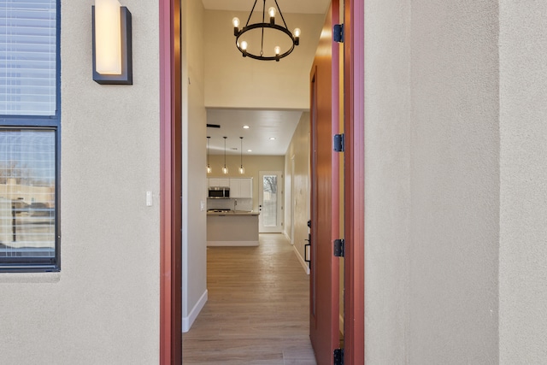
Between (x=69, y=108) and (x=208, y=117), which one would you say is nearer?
(x=69, y=108)

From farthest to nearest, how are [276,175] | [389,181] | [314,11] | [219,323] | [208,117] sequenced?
[276,175], [208,117], [314,11], [219,323], [389,181]

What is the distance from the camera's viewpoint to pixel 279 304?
3.56m

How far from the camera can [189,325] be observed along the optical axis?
2.93m

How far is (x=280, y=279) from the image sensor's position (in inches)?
185

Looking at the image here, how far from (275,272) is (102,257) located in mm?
4068

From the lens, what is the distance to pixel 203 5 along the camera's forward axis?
148 inches

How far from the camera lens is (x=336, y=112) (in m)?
1.68

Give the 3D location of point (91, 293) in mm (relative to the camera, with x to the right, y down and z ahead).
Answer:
(-910, 557, 1366)

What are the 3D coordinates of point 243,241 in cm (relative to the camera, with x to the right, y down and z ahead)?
(-87, 169, 784)

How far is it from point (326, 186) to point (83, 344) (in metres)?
1.62

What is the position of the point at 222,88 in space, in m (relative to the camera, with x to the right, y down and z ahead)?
(-0.74, -1.37, 3.97)

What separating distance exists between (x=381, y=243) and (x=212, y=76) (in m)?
3.50

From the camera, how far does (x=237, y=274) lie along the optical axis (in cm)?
492

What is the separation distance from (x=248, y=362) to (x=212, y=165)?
9.11 metres

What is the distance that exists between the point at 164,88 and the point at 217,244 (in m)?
6.76

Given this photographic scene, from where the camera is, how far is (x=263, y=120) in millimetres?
5816

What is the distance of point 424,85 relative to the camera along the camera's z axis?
3.70ft

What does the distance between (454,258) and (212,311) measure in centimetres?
306

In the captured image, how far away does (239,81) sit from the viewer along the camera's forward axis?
13.1ft

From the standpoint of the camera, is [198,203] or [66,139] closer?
[66,139]

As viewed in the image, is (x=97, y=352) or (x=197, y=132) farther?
(x=197, y=132)

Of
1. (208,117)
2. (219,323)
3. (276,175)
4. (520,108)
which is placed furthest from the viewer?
(276,175)
